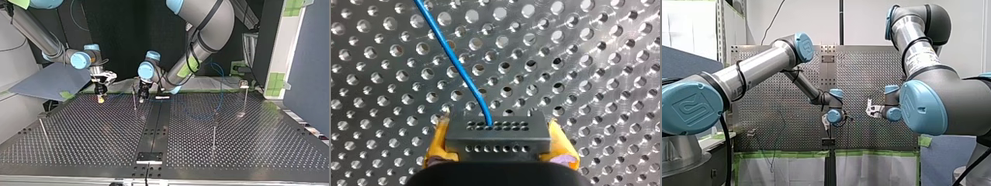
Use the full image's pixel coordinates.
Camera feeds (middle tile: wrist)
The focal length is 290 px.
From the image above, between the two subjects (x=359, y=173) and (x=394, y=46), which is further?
(x=359, y=173)

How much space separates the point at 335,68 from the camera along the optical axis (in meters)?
0.228

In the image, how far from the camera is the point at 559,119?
23.8 centimetres

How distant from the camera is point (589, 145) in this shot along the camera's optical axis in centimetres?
24.6

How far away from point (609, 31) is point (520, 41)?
6.3cm

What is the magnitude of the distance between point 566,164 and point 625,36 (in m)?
0.128

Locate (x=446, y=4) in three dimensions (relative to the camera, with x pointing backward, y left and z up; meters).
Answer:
(-0.205, 0.034, 0.062)

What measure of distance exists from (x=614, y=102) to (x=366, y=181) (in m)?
0.231

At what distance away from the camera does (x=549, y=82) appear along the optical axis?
225 millimetres

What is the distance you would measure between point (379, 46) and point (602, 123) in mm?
184

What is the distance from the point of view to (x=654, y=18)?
20.4 cm

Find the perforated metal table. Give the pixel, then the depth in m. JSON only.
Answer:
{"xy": [600, 64], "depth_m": 0.218}

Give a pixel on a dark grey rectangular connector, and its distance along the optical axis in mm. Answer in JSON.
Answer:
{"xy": [497, 137], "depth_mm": 122}

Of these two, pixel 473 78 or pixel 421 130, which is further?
pixel 421 130

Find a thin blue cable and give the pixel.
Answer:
[441,40]

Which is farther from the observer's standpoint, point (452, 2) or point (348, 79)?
point (348, 79)

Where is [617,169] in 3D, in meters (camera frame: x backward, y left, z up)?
(-0.255, -0.105, -0.067)

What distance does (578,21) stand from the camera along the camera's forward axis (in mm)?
207

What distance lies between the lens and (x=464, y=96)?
23.2cm

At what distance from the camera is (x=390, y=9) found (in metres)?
0.208
